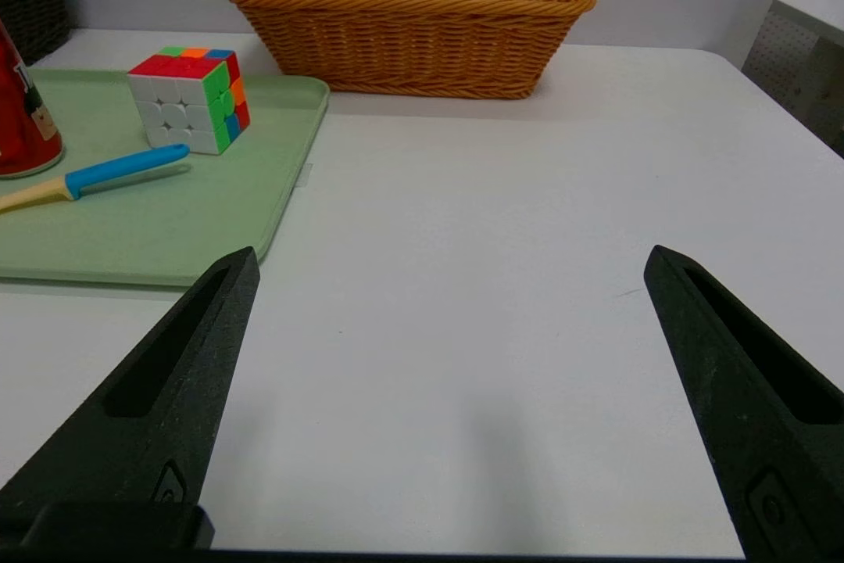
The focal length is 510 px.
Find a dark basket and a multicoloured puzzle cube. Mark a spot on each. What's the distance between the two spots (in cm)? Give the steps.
Dark basket: pixel (43, 34), depth ≈ 51.2 cm
Multicoloured puzzle cube: pixel (185, 83), depth ≈ 33.1 cm
Offset across the image ≈ 25.7 cm
Depth offset = 51.2 - 33.1 = 18.1 cm
Straight-line distance = √(offset across the image² + depth offset²) = √(25.7² + 18.1²) = 31.4 cm
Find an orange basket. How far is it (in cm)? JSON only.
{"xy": [418, 48], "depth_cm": 41.3}
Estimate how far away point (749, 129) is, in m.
0.414
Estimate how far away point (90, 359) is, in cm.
23.0
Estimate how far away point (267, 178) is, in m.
0.344
